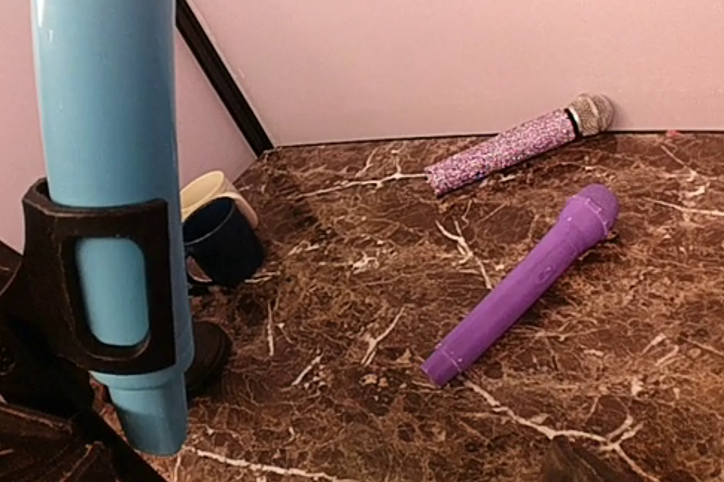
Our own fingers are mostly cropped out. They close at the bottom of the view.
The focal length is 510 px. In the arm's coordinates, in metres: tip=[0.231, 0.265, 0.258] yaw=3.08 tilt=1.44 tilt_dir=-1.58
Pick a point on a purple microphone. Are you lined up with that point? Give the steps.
Purple microphone: at (522, 280)
Where the gripper would land if lowered vertically: below the image
Error right in the image ≈ 0.075 m
Error up in the image ≈ 0.254 m
Image right, in the arm's axes = (cos(yaw), sin(yaw)) = (cos(3.08), sin(3.08)) = (-0.998, 0.062)
Image up, in the arm's axes = (-sin(yaw), cos(yaw)) = (-0.062, -0.998)
Move = error right × image right + error up × image up = 0.075 × (-0.998, 0.062) + 0.254 × (-0.062, -0.998) = (-0.091, -0.249) m
Target = tip + move = (0.231, 0.265) + (-0.091, -0.249) = (0.140, 0.016) m
Length of the move = √((-0.091)² + (-0.249)²) = 0.265 m
Lined up (within 0.02 m)? 0.265 ≥ 0.02, so no
